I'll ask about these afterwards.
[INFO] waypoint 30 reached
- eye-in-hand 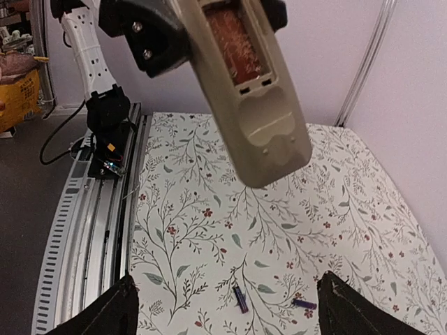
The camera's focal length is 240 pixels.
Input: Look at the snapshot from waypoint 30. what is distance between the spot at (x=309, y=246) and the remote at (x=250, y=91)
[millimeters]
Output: 384
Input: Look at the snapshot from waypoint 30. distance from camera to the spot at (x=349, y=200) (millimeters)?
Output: 520
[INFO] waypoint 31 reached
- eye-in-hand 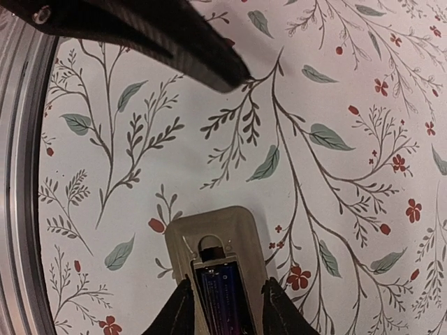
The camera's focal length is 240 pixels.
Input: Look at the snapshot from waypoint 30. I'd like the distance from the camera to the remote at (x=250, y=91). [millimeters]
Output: 117
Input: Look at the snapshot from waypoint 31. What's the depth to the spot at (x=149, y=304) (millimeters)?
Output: 129
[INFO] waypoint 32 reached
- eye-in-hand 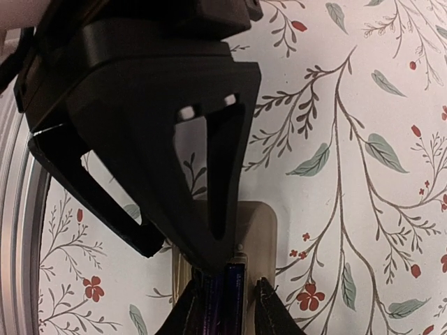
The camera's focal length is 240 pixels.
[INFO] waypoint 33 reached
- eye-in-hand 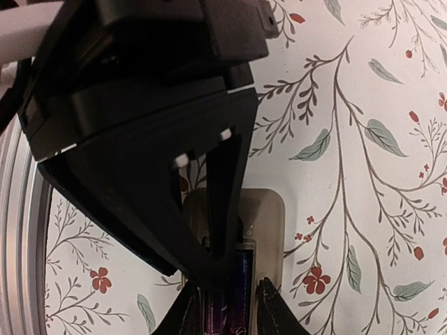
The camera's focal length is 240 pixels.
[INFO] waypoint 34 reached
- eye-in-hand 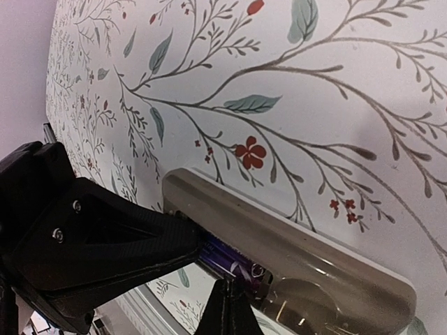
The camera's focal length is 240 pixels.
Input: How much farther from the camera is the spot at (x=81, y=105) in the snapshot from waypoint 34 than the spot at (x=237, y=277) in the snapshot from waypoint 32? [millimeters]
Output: 160
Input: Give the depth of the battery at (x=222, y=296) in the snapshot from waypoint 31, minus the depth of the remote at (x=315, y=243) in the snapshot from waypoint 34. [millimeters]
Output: 26
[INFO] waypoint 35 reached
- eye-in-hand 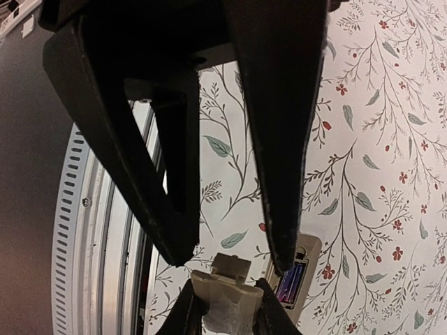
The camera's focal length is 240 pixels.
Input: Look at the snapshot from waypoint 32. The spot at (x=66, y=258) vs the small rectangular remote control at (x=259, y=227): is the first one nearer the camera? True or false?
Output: False
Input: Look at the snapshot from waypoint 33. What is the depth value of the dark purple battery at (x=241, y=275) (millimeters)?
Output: 97
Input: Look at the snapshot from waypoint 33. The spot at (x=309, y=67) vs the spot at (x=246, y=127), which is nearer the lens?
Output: spot at (x=246, y=127)
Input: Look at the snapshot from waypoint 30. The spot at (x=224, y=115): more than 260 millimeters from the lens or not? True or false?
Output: False
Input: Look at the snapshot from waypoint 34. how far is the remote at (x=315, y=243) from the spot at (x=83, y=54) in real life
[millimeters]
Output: 307
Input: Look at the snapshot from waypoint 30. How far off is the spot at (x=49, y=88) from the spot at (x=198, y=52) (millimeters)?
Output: 700
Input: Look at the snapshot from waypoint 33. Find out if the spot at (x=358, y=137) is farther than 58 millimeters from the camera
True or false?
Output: True
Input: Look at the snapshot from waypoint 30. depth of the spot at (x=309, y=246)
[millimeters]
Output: 415
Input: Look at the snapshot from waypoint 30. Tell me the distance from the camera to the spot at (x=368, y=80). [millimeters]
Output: 695
